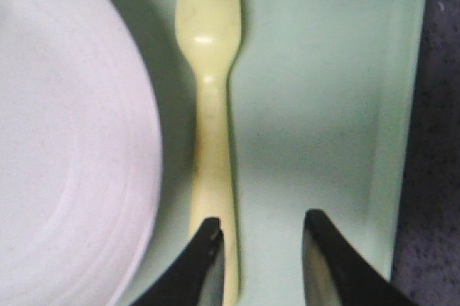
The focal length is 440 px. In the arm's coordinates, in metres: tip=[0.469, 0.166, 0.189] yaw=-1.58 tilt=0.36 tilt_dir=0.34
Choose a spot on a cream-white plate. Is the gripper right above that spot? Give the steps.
Cream-white plate: at (67, 136)
Where the gripper would land: (291, 200)
Gap right in the picture ≈ -0.091 m
Gap up in the picture ≈ 0.028 m
Picture right, in the arm's axes = (cos(yaw), sin(yaw)) = (cos(-1.58), sin(-1.58)) = (-0.009, -1.000)
Picture up, in the arm's axes = (-sin(yaw), cos(yaw)) = (1.000, -0.009)
Move = gap right · picture right + gap up · picture up = -0.091 · (-0.009, -1.000) + 0.028 · (1.000, -0.009) = (0.029, 0.091) m
Goal = tip + move = (0.469, 0.166) + (0.029, 0.091) = (0.498, 0.257) m
Length of the move = √(0.029² + 0.091²) = 0.096 m
Lined up (within 0.02 m)? 0.096 ≥ 0.02, so no
